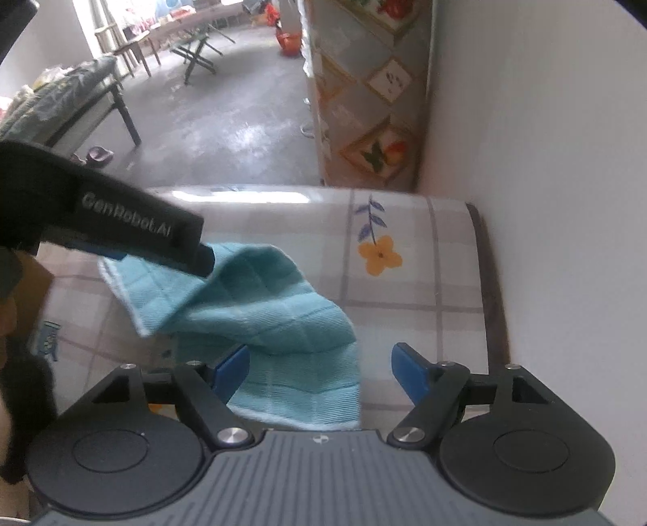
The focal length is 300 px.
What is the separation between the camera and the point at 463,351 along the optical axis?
184 mm

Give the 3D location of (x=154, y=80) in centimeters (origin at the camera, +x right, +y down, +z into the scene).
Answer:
(-129.8, -152.1, 171.8)

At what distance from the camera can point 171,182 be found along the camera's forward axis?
3.168 feet

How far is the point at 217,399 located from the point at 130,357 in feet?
0.58

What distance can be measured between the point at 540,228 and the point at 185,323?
0.23m

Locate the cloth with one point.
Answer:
(259,308)

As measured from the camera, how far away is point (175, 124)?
3.981ft

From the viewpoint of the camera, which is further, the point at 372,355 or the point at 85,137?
the point at 85,137

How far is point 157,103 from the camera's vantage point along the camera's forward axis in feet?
4.66

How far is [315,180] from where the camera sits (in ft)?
2.90

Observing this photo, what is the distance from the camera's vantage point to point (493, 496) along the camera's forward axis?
0.125ft

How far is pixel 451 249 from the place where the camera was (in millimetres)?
221

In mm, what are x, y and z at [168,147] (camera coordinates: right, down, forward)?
(-660, -552, 1100)

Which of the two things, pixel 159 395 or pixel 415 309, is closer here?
pixel 159 395

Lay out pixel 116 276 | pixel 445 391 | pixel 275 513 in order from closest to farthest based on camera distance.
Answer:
pixel 275 513, pixel 445 391, pixel 116 276

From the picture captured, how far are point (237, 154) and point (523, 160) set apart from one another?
101.5cm

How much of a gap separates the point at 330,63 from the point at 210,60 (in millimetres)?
2091

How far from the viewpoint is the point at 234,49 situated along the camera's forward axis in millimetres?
1829
